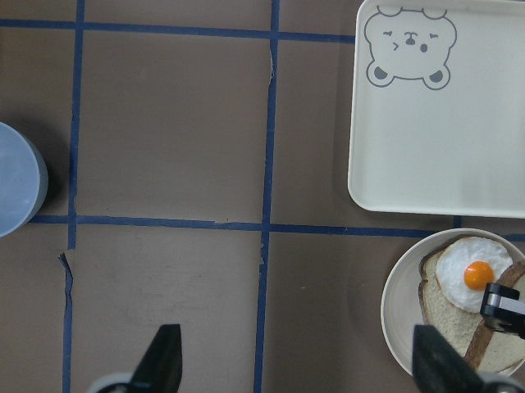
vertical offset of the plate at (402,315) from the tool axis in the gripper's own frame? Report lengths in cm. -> Down: 12.4 cm.
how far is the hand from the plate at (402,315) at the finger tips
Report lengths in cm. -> 36.3 cm.
